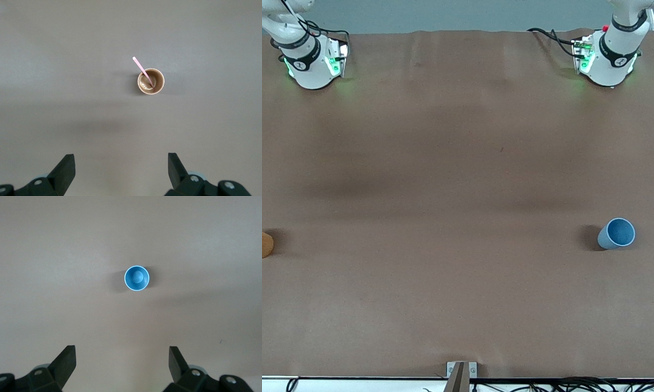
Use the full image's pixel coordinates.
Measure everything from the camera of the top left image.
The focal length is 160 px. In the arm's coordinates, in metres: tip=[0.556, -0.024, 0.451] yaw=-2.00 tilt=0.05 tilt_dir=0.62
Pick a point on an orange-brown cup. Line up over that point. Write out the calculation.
Orange-brown cup: at (155, 85)
Spot straight below the gripper: (132, 103)
Gap right in the picture ≈ 0.084 m
Gap up in the picture ≈ 0.067 m
Picture right, in the arm's axes = (cos(yaw), sin(yaw)) = (cos(-2.00), sin(-2.00)) = (-0.416, -0.909)
Picture up, in the arm's axes = (-sin(yaw), cos(yaw)) = (0.909, -0.416)
Move = gap right × picture right + gap up × picture up = 0.084 × (-0.416, -0.909) + 0.067 × (0.909, -0.416) = (0.026, -0.104) m
Target = tip + move = (0.556, -0.024) + (0.026, -0.104) = (0.582, -0.128) m
Length of the move = √(0.026² + (-0.104)²) = 0.107 m
Lined up to begin with (within 0.02 m)? 0.107 ≥ 0.02, so no
